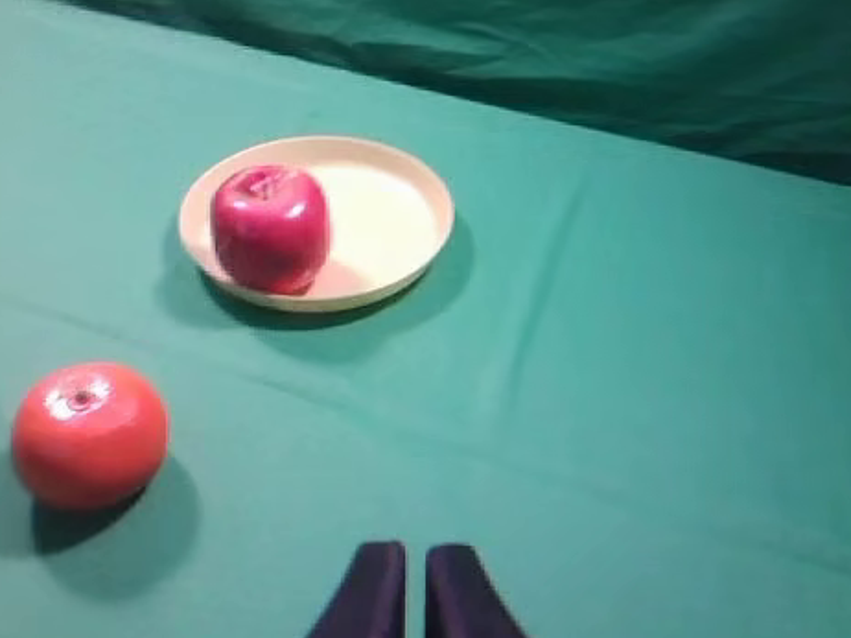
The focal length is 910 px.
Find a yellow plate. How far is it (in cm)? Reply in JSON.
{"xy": [393, 212], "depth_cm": 64.8}
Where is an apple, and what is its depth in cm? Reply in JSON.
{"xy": [269, 211], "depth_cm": 53.6}
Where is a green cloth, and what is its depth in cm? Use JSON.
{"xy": [691, 386], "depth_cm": 54.2}
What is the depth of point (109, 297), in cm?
58.2
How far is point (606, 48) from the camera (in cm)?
73.2
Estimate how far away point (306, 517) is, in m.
0.467
